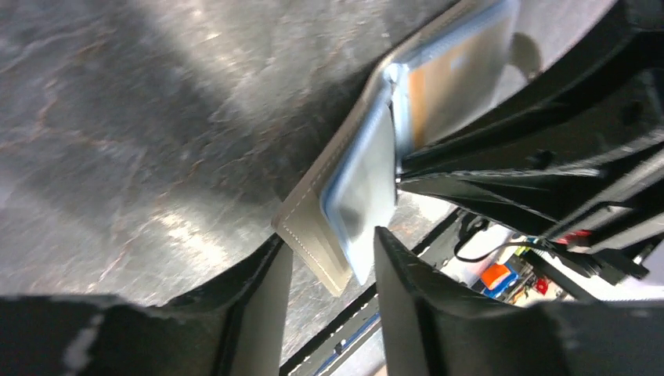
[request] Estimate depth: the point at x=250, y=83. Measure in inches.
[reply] 4.2 in
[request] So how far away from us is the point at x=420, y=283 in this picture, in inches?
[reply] 3.3 in
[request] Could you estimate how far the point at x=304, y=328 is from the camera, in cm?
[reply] 27.5 cm
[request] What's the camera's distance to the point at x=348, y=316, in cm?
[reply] 33.6 cm
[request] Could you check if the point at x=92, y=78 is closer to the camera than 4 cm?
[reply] no
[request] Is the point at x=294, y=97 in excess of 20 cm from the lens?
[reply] no
